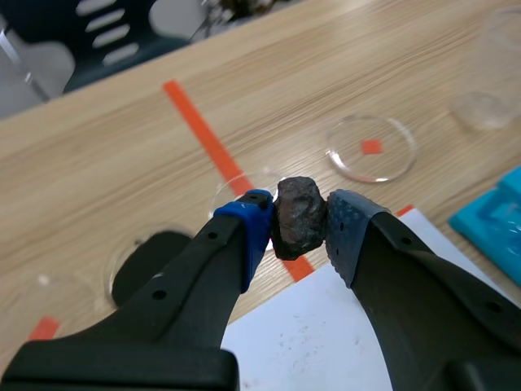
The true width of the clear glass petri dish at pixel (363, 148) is 9.1 cm.
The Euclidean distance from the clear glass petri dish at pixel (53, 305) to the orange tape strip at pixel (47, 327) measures 1.9 cm.
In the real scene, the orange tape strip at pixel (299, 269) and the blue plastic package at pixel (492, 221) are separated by 16.9 cm, point to point.
